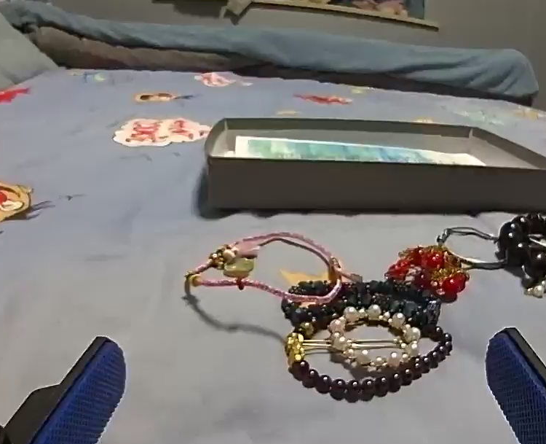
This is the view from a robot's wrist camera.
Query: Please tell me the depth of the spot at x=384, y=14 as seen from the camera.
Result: 233.5 centimetres
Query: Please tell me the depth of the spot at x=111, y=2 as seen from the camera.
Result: 220.2 centimetres
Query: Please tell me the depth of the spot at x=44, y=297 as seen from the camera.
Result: 18.1 centimetres
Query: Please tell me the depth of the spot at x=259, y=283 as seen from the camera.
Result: 21.3 centimetres
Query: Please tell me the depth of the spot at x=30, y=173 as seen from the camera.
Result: 35.1 centimetres
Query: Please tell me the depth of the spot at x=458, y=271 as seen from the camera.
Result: 22.5 centimetres
